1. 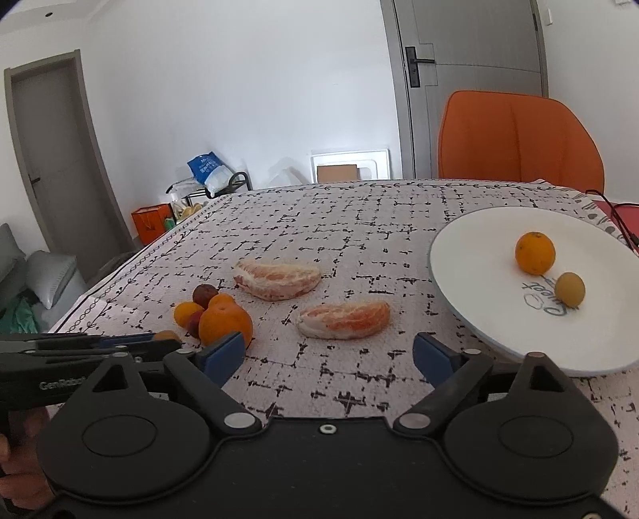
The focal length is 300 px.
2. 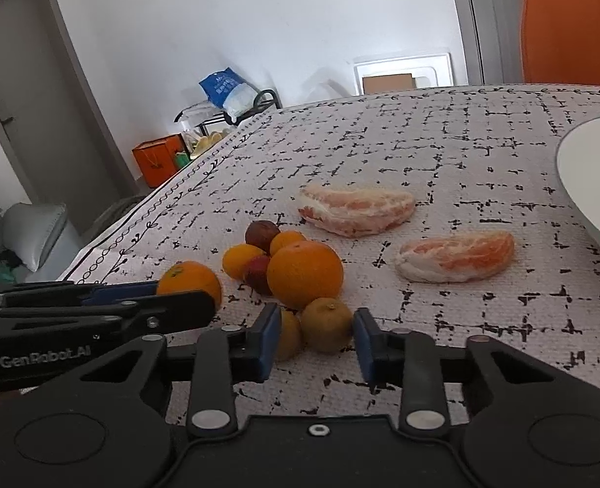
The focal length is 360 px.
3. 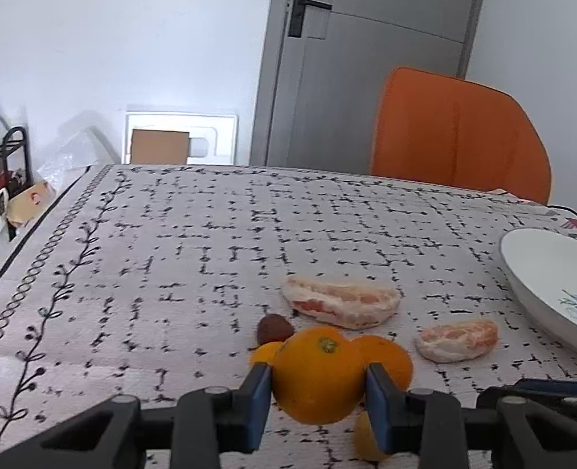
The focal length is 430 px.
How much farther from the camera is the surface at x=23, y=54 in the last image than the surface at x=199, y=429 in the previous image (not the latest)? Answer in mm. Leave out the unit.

1337

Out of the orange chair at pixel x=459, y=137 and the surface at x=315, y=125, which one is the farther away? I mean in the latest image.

surface at x=315, y=125

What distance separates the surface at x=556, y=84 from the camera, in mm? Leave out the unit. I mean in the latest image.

1113

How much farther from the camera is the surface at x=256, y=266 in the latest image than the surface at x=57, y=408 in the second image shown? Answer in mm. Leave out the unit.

276

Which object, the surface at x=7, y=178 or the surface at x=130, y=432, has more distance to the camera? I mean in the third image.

surface at x=7, y=178

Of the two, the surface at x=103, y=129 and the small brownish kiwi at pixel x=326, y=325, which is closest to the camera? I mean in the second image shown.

small brownish kiwi at pixel x=326, y=325

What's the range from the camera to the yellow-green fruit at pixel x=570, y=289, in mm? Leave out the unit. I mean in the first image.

167

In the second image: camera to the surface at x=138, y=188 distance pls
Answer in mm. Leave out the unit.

2549

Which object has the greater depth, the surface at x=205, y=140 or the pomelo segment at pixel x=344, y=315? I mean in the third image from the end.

surface at x=205, y=140

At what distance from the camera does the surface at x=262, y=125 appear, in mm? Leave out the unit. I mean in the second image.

500

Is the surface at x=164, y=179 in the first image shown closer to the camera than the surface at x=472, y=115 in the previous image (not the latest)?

Nope

